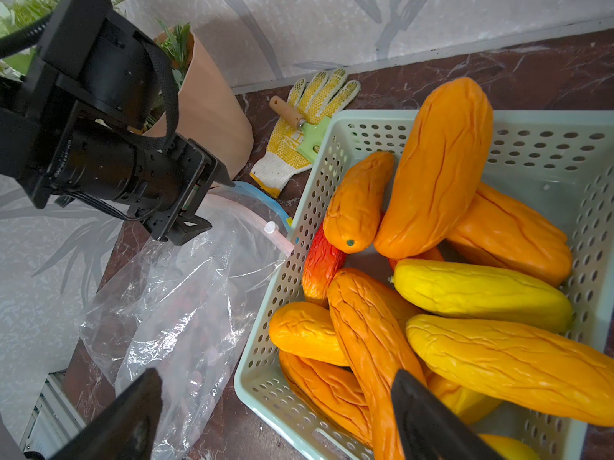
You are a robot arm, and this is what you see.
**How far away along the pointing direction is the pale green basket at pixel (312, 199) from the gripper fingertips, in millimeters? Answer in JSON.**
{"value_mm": 247}

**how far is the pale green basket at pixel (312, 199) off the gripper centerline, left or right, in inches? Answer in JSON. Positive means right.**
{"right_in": 1.8}

